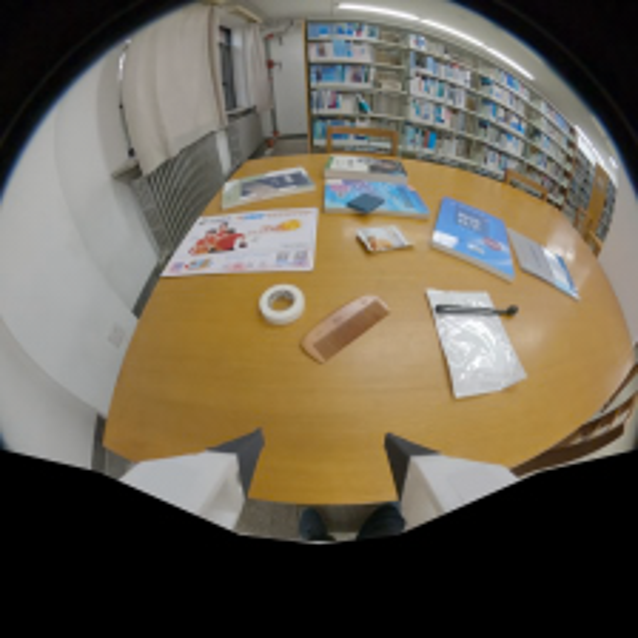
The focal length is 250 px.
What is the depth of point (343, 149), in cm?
206.3
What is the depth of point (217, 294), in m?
0.401
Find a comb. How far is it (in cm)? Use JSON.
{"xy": [354, 320], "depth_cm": 35.5}
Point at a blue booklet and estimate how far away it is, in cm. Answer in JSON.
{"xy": [479, 237], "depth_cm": 47.5}
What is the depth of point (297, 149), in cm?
321.9
